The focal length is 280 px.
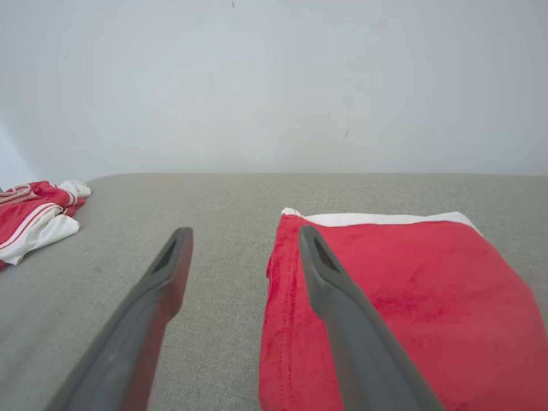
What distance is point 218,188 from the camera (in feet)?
1.392

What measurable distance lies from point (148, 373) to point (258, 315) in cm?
15.8

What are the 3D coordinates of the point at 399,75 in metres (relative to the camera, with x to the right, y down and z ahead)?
(0.204, -0.214, 0.482)

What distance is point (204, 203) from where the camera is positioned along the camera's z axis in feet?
1.242

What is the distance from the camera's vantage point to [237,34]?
0.525 m

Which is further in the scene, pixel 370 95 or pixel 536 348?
pixel 370 95

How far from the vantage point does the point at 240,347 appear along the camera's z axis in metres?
0.196

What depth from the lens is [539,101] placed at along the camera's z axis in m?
0.440

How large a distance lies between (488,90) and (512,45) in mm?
63

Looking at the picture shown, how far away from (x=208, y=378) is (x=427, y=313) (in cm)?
14.8

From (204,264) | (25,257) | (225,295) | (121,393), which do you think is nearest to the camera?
(121,393)

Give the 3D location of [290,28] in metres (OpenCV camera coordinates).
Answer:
(0.026, -0.302, 0.494)

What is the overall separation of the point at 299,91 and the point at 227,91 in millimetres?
153

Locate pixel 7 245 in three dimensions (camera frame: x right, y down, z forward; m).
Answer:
(-0.358, 0.052, 0.335)

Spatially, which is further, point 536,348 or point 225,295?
point 225,295

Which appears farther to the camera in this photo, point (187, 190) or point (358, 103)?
point (358, 103)

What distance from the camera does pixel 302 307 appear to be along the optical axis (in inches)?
6.56

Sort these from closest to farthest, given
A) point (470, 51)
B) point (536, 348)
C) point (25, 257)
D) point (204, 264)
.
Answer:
point (536, 348) → point (204, 264) → point (25, 257) → point (470, 51)

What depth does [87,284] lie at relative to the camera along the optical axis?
275mm

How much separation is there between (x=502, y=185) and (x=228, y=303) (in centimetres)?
32.6

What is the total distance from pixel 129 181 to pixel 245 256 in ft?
1.186

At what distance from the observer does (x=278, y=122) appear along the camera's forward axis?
0.588 metres

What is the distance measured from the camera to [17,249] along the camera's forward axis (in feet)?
1.083
